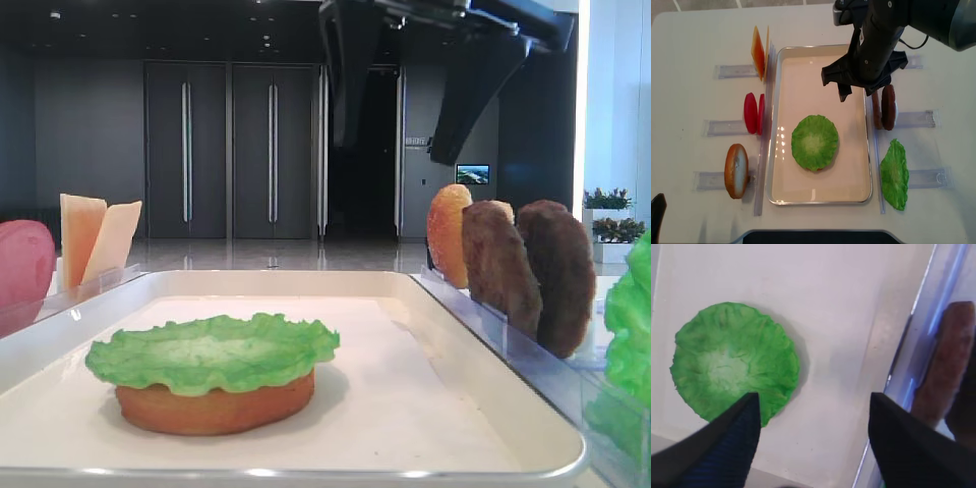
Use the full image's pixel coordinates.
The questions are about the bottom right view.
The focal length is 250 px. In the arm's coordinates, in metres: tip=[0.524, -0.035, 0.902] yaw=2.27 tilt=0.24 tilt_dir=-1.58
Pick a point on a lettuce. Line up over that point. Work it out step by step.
Lettuce: pixel (735, 361)
Spot straight below the gripper: (836, 358)
Gap right in the picture ≈ -0.088 m
Gap up in the picture ≈ -0.001 m
Picture right, in the arm's axes = (cos(yaw), sin(yaw)) = (cos(2.27), sin(2.27)) = (-0.644, 0.765)
Picture up, in the arm's axes = (-sin(yaw), cos(yaw)) = (-0.765, -0.644)
Move = gap right × picture right + gap up × picture up = -0.088 × (-0.644, 0.765) + (-0.001) × (-0.765, -0.644) = (0.057, -0.067) m
Target = tip + move = (0.524, -0.035) + (0.057, -0.067) = (0.581, -0.102) m
Length of the move = √(0.057² + (-0.067)²) = 0.088 m
Lined up before the move (within 0.02 m)? 0.088 ≥ 0.02, so no
